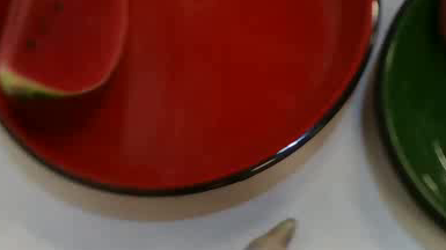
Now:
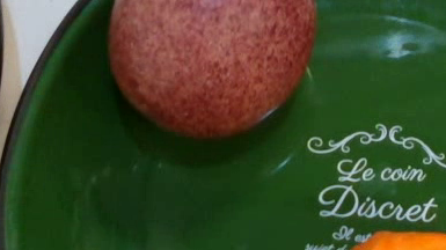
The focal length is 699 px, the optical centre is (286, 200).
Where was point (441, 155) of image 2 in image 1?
out of view
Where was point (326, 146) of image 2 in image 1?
out of view
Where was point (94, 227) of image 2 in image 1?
[414, 105]
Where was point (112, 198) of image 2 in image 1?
[423, 91]
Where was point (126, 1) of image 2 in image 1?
out of view
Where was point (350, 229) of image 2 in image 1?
out of view
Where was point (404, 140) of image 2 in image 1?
out of view
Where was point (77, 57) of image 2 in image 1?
[419, 10]
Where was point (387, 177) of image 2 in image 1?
out of view
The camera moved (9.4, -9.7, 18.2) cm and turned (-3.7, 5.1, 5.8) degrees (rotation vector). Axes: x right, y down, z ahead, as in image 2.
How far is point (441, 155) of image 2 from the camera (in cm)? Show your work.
Match in image 1: out of view, so can't triangulate
Depth by eye ≈ 23.9 cm
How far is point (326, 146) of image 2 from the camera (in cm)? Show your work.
Match in image 1: out of view, so can't triangulate
Depth by eye ≈ 24.2 cm
